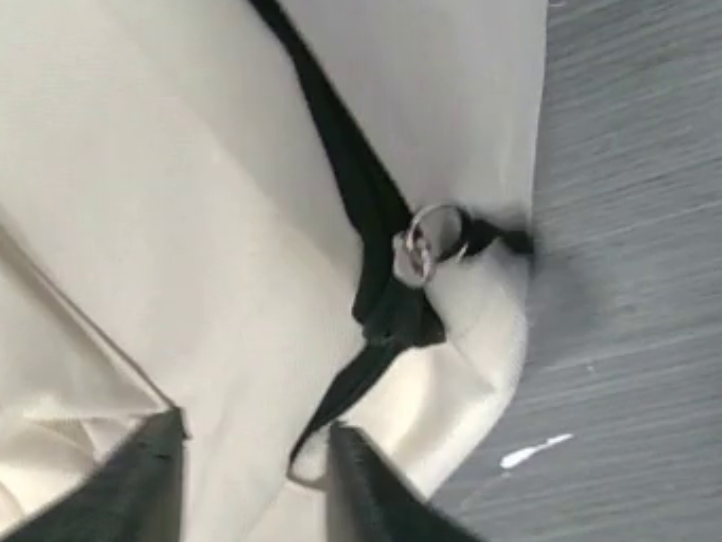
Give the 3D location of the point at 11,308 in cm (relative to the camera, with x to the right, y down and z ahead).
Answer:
(-9.3, 1.0, 23.5)

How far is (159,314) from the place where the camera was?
0.774ft

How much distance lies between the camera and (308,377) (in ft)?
0.79

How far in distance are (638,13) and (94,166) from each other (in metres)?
0.16

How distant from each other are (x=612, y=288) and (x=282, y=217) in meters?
0.12

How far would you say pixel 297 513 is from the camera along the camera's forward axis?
0.28 meters

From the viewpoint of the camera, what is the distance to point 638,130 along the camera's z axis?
0.28 metres

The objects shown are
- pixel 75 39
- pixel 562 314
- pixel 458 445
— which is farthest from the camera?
pixel 562 314

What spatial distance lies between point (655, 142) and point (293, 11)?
4.74 inches

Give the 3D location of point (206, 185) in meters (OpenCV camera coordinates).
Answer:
(-0.038, -0.021, 0.222)

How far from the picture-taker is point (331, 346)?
23.9 cm

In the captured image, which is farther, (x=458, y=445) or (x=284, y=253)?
(x=458, y=445)

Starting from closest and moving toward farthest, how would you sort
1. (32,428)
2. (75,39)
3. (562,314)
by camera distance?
(75,39) < (32,428) < (562,314)

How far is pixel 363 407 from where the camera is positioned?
26.2 centimetres

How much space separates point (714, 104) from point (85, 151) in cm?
17.5

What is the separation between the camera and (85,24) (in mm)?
213

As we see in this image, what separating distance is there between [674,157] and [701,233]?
2.5cm

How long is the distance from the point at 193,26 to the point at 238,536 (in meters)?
0.14

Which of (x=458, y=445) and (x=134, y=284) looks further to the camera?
(x=458, y=445)

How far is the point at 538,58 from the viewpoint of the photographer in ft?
0.88

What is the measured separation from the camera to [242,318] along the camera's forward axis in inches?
9.23

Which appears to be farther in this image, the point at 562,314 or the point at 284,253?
the point at 562,314

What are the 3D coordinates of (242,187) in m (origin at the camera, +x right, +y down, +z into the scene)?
(-0.029, -0.020, 0.223)
